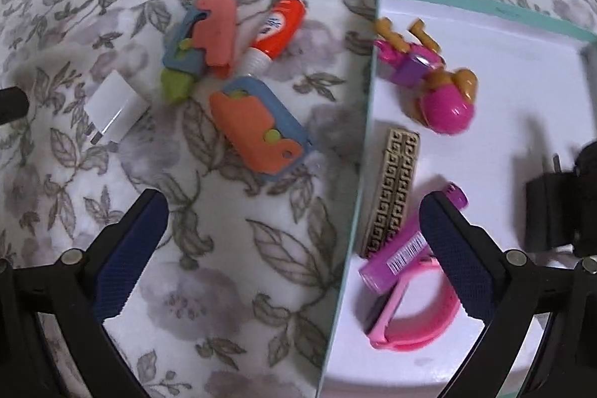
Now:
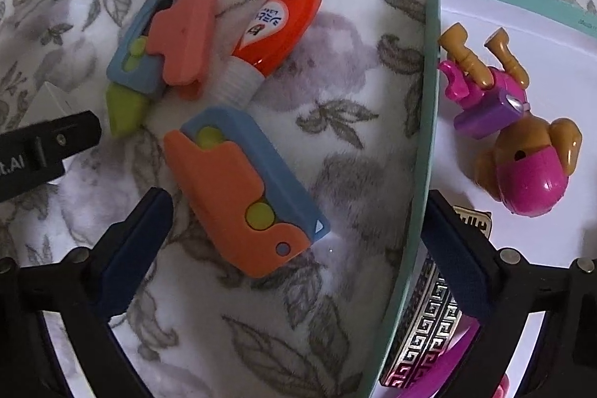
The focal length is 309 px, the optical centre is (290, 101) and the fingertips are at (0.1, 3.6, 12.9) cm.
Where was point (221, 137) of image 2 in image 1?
[246, 94]
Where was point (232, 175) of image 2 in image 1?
[254, 114]
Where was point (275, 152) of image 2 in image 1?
[280, 103]
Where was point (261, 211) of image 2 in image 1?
[273, 133]
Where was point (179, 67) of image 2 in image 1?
[217, 55]
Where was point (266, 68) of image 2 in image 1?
[272, 55]
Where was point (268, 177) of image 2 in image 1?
[277, 115]
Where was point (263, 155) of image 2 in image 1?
[273, 103]
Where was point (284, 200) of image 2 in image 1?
[287, 127]
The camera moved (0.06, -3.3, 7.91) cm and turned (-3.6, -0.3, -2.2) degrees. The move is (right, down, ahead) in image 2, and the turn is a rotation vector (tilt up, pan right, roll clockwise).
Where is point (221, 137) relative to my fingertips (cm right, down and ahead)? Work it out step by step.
Same point in image 1: (246, 94)
Lens distortion: small
Without the rotation = (246, 94) rotated by (3.6, 0.3, 2.2) degrees = (248, 73)
Parallax in y = 73 − 137 = -64 px
Pixels from centre = 73 − 101 = -28 px
Depth = (focal length × move down − pixels from centre × move ahead) / parallax = (309 × (-3.3) − (-28) × 7.91) / (-64) = (-1019.7 − (-221.48)) / (-64) = -798.22 / (-64) = 12.5 cm
Right of the camera = (x − centre x) × depth / focal length = (221 − 290) × 12.5 / 309 = -2.8 cm
Down from the camera = (y − centre y) × depth / focal length = (137 − 101) × 12.5 / 309 = 1.5 cm
Offset = (right, down, depth) − fingertips = (-2.8, 1.5, 12.5) − (0.1, 3.6, 12.9) = (-2.9, -2.1, -0.4) cm
Between the fingers? no
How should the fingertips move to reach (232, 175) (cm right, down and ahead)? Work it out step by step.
Same point in image 1: (254, 114)
Lens distortion: small
Without the rotation = (254, 114) rotated by (3.6, 0.3, 2.2) degrees = (256, 93)
Parallax in y = 93 − 175 = -82 px
Pixels from centre = 93 − 101 = -8 px
Depth = (focal length × move down − pixels from centre × move ahead) / parallax = (309 × (-3.3) − (-8) × 7.91) / (-82) = (-1019.7 − (-63.28)) / (-82) = -956.42 / (-82) = 11.7 cm
Right of the camera = (x − centre x) × depth / focal length = (232 − 290) × 11.7 / 309 = -2.2 cm
Down from the camera = (y − centre y) × depth / focal length = (175 − 101) × 11.7 / 309 = 2.8 cm
Offset = (right, down, depth) − fingertips = (-2.2, 2.8, 11.7) − (0.1, 3.6, 12.9) = (-2.3, -0.8, -1.2) cm
Between the fingers? maybe
